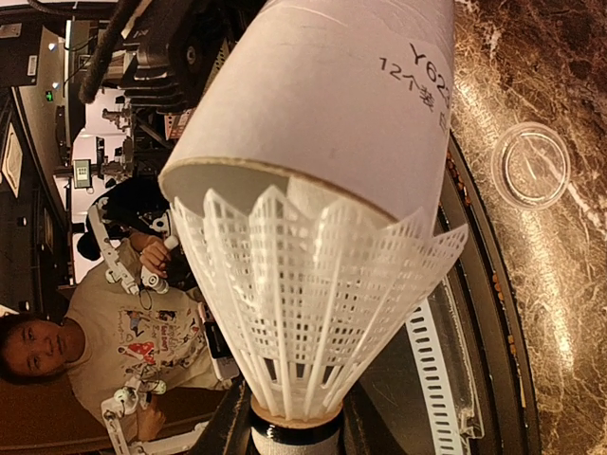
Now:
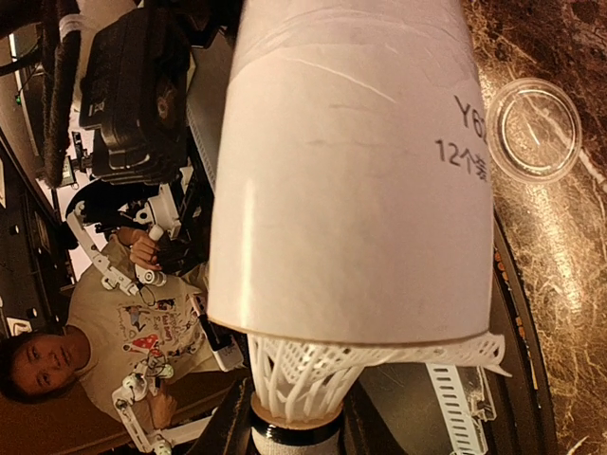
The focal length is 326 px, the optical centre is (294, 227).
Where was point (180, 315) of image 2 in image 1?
[179, 328]
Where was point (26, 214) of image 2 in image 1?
[35, 209]
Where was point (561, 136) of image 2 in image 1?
[553, 172]
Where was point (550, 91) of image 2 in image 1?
[547, 134]
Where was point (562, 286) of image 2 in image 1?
[551, 304]
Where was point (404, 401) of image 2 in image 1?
[395, 420]
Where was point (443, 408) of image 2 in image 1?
[433, 427]
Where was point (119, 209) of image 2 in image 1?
[138, 213]
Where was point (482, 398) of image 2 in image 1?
[472, 415]
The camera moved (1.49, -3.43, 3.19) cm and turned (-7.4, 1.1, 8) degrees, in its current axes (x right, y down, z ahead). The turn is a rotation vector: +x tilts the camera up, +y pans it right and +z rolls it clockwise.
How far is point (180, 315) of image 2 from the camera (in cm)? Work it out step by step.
In image 1: (179, 328)
Lens distortion: too large to triangulate
Estimated depth ~ 101.0 cm
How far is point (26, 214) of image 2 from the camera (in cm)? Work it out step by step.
In image 1: (35, 209)
Lens distortion: too large to triangulate
Estimated depth ~ 378.4 cm
